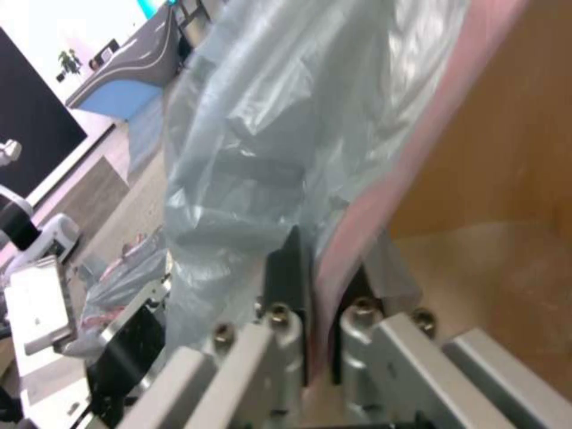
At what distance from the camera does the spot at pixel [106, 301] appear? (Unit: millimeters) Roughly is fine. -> 810 millimetres
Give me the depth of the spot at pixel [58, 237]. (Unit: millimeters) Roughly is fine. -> 1946 millimetres
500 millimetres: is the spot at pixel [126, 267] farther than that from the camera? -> yes
